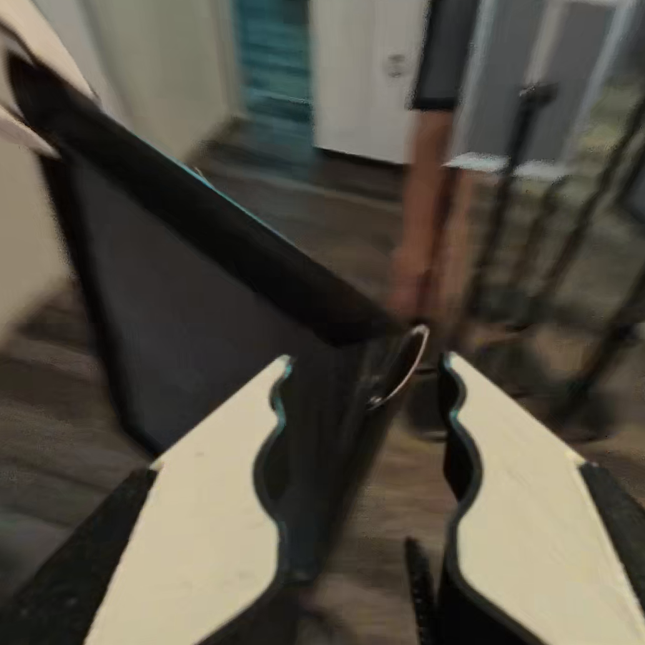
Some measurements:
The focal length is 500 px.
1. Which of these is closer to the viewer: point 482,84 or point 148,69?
Point 482,84.
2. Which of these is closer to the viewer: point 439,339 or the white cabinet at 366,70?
Point 439,339.
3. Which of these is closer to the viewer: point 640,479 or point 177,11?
Point 640,479.
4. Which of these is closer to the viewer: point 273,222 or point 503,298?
Point 503,298.
